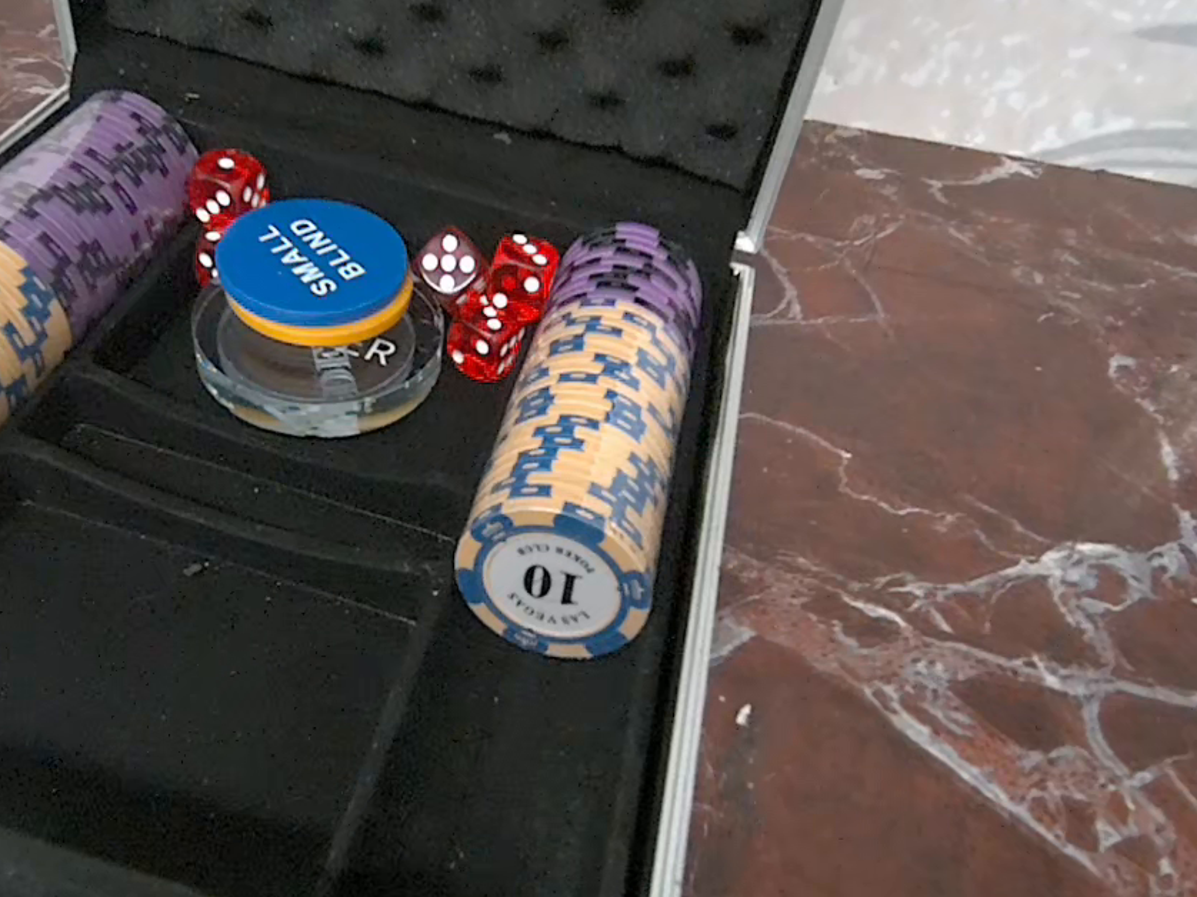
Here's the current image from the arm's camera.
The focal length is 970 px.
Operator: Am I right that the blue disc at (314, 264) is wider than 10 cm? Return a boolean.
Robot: False
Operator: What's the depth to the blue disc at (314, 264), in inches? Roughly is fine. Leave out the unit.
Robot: 10
